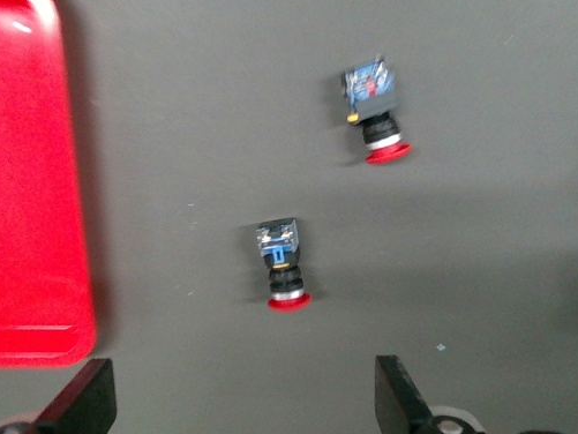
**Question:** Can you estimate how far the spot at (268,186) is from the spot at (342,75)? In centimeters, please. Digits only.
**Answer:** 11.1

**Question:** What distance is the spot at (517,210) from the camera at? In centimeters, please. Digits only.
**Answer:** 41.0

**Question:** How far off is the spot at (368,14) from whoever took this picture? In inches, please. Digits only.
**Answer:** 14.1

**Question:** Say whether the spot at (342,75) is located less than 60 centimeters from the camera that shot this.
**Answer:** Yes

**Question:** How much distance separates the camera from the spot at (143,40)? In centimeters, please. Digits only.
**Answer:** 35.4

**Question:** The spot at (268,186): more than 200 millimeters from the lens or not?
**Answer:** Yes

